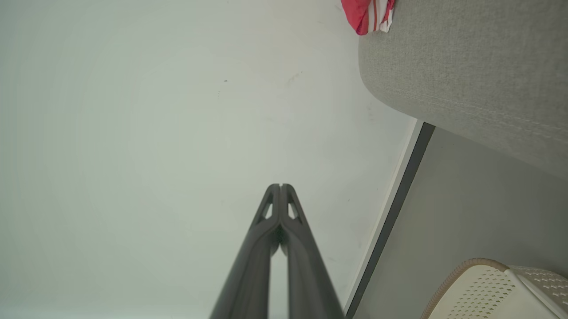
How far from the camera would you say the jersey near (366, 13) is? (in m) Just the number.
0.26
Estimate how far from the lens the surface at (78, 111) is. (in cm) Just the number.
54
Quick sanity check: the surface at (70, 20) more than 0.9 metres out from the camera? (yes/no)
no
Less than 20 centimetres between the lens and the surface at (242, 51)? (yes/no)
no
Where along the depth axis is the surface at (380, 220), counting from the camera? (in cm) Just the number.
76
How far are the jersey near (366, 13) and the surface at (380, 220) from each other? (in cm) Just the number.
66
